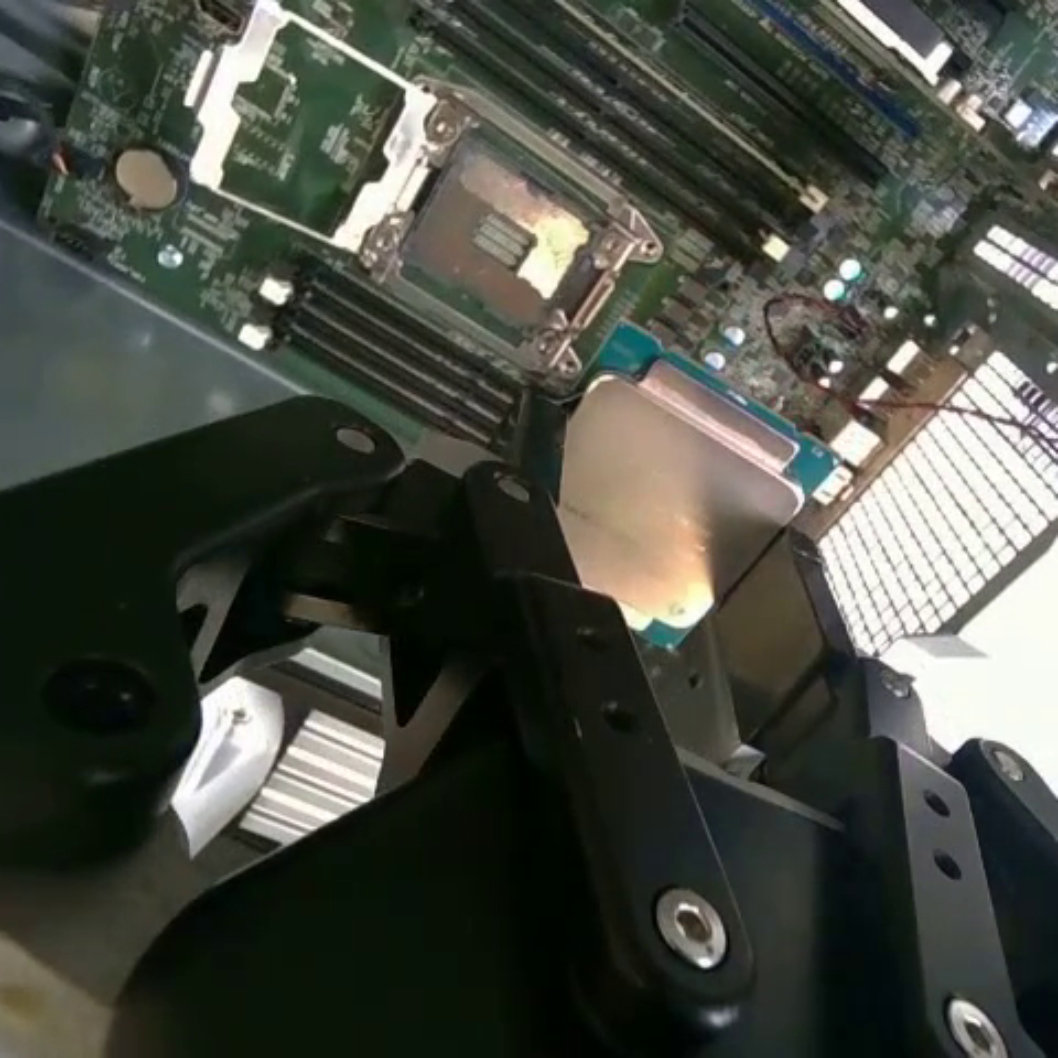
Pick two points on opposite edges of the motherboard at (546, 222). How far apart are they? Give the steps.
Physical span: about 34.1 cm
Endpoints: (42, 222), (968, 222)
Apparent span = 968 - 42 = 926 px
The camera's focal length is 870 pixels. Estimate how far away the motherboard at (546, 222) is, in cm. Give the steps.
Depth = focal length * physical span / apparent span = 870 * 34.1 / 926 = 32.0 cm
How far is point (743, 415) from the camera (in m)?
0.14
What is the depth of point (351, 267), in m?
0.33
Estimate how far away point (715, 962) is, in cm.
6.1
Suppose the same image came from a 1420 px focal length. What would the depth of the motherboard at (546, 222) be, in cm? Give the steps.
Depth = focal length * physical span / apparent span = 1420 * 34.1 / 926 = 52.3 cm
